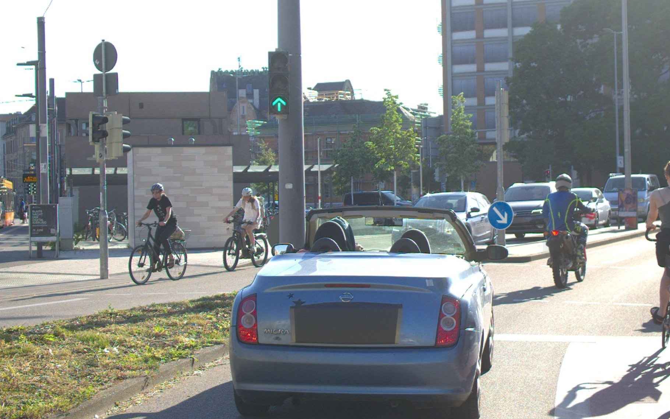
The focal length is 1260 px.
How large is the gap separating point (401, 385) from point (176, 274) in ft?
58.5

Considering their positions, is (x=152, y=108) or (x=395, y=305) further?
(x=152, y=108)

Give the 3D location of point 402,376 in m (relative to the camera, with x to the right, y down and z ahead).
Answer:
(0.41, 1.00, 7.60)

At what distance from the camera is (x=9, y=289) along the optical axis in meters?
21.5

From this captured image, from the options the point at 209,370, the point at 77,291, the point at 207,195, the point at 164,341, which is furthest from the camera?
the point at 207,195

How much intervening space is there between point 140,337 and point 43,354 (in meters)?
1.52

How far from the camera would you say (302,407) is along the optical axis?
7.75 metres

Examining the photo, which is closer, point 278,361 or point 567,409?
point 278,361

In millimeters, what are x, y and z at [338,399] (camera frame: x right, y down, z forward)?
(23, 1144, 7668)

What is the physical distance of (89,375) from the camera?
9675 millimetres

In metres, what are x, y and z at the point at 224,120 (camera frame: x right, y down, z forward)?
(-6.38, -5.06, 72.46)

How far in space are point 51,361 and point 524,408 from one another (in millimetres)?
3900

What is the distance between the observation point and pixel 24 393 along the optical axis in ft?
28.6

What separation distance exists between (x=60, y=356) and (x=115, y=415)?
2056 mm

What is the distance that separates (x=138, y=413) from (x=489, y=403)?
2508 mm

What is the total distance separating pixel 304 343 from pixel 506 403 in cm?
210

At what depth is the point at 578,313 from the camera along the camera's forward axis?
616 inches

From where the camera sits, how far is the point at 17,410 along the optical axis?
807cm

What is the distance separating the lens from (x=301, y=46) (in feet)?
53.0

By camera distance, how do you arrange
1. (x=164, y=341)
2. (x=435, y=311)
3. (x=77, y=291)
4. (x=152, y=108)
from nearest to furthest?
(x=435, y=311), (x=164, y=341), (x=77, y=291), (x=152, y=108)

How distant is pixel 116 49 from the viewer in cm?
2445

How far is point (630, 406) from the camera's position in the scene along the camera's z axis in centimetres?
908

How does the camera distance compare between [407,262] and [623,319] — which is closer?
[407,262]
